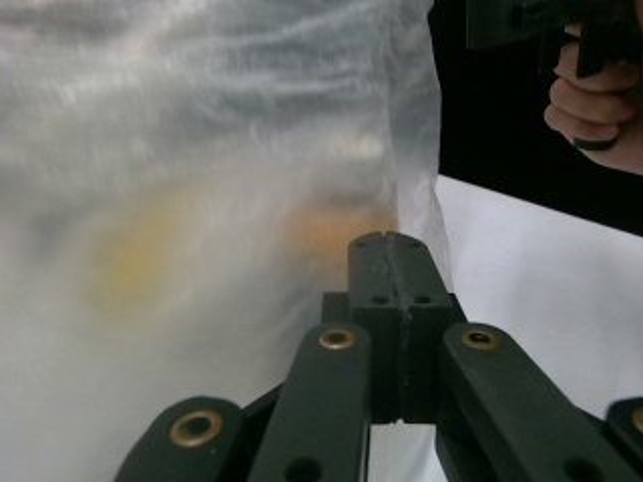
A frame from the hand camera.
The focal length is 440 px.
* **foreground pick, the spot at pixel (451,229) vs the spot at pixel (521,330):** spot at pixel (521,330)
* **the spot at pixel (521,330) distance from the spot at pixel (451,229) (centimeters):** 15
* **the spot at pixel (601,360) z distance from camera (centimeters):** 33
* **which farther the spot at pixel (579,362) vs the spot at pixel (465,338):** spot at pixel (579,362)
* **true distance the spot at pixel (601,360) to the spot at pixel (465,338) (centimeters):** 34
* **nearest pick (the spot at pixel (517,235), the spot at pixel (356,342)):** spot at pixel (356,342)
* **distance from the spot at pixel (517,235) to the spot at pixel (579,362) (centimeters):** 18
